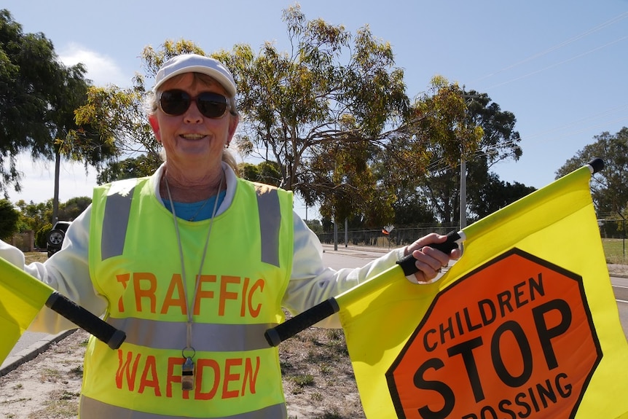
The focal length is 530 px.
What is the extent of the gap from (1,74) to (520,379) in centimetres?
2628

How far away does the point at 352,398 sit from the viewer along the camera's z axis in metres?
5.46

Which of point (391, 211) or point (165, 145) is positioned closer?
point (165, 145)

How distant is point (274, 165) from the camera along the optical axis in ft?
34.1

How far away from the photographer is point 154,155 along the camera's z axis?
778 centimetres

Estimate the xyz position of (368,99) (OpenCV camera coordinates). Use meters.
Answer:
(0.77, -1.56, 7.55)

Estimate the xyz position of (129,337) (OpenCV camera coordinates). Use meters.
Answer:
(-0.65, 0.45, 1.89)

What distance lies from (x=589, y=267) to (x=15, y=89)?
2817 cm

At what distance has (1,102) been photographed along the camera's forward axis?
2473 cm

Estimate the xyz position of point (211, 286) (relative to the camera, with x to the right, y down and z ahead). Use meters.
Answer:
(-0.36, 0.27, 1.89)

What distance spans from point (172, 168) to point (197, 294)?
57 cm

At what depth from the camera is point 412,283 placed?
2.15 metres

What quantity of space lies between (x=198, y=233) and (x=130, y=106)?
6852mm

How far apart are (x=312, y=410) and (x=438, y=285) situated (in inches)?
131

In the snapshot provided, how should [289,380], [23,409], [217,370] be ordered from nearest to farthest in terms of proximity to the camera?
[217,370]
[23,409]
[289,380]

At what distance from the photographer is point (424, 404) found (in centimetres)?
206

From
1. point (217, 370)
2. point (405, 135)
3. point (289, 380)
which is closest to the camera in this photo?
point (217, 370)

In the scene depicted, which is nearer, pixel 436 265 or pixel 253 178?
pixel 436 265

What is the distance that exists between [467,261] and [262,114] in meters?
5.60

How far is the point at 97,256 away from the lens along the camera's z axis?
194cm

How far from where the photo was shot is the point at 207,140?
82.2 inches

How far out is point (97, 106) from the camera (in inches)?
321

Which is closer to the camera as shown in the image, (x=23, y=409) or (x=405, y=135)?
(x=23, y=409)
